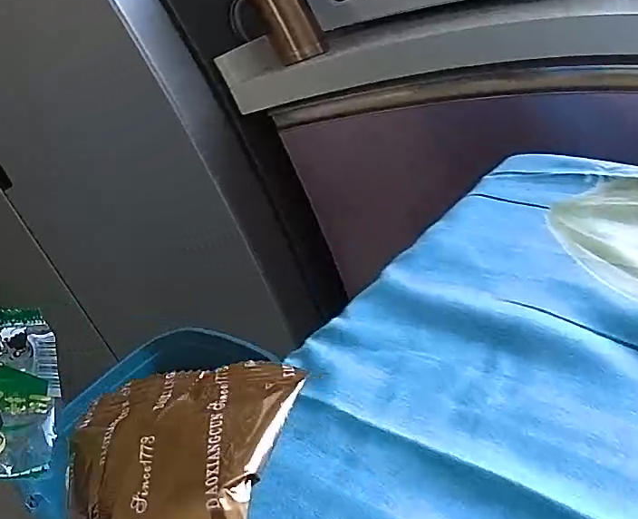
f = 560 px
* **range to the blue-clothed table near (521, 452) (centimetres):** 18.8
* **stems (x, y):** not found
* **true distance the spot at (101, 500) to the spot at (130, 225) (centimetres):** 77.8
* **pixel of the gold-brown snack wrapper:** (173, 513)
* **nearer to lens (the spot at (420, 133) / the spot at (9, 295)):** spot at (420, 133)
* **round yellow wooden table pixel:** no round yellow wooden table visible
